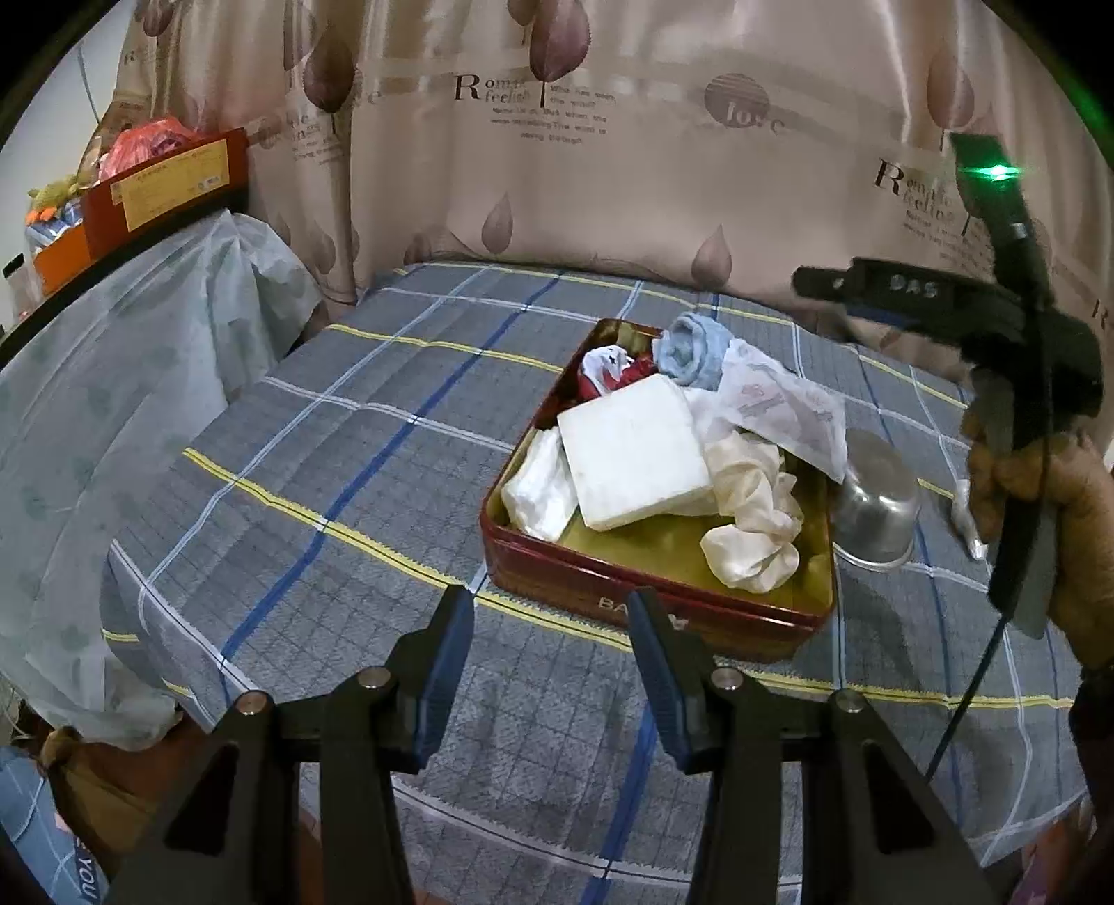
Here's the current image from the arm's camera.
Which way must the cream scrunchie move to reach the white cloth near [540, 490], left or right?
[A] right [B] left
B

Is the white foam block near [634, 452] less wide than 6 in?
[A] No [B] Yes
B

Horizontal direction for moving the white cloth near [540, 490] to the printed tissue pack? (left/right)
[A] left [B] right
B

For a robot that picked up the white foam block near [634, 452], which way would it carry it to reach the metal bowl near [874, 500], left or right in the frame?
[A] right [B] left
A

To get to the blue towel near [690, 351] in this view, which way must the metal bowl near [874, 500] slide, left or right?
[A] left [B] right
A

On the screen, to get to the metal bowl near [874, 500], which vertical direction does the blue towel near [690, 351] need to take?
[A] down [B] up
A

